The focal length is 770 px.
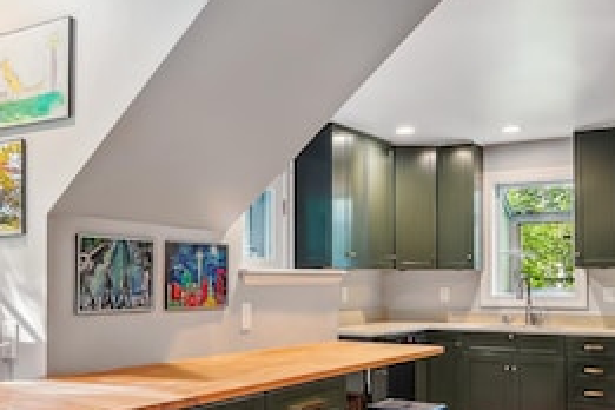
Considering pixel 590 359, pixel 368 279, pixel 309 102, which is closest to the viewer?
pixel 309 102

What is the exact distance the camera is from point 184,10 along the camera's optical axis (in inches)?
94.6

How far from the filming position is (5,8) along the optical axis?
2.75 m

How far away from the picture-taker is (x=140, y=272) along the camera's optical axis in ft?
9.55

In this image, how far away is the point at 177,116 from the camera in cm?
267

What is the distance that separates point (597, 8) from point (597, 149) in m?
2.57

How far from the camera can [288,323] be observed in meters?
3.84

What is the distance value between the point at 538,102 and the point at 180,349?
3.26 m

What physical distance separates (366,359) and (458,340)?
3037 millimetres

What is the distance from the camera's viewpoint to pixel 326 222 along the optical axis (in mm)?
5471

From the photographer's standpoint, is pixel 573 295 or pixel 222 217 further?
pixel 573 295

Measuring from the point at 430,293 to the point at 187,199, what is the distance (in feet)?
13.6

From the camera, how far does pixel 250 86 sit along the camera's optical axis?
2.84 meters

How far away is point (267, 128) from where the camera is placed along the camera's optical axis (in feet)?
10.2

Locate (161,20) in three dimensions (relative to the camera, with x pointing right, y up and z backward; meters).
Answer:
(-0.47, 0.58, -2.43)

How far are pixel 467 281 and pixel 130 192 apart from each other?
451 cm

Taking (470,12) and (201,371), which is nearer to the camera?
(201,371)

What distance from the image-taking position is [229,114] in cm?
287

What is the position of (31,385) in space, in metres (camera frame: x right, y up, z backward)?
(-0.87, -0.57, -2.31)

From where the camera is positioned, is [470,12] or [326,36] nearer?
[326,36]

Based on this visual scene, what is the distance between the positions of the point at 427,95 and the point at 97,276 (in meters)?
2.96

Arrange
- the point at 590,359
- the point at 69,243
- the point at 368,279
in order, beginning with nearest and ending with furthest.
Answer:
the point at 69,243, the point at 590,359, the point at 368,279

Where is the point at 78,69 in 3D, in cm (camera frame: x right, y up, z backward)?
(-77, 46, -256)
